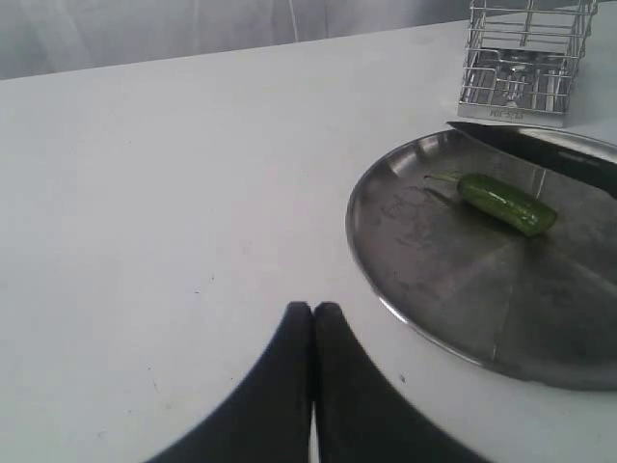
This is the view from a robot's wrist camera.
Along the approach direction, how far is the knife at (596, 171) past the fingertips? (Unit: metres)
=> 0.255
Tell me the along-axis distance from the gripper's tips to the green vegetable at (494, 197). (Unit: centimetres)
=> 22.8
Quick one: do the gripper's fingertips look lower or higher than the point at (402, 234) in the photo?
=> lower
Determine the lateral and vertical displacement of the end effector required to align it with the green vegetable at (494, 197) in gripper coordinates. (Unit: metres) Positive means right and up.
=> (+0.134, -0.041)
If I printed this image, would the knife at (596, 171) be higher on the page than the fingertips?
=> yes
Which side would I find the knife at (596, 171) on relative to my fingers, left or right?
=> right
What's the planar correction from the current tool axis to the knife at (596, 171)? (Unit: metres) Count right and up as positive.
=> (+0.221, -0.030)
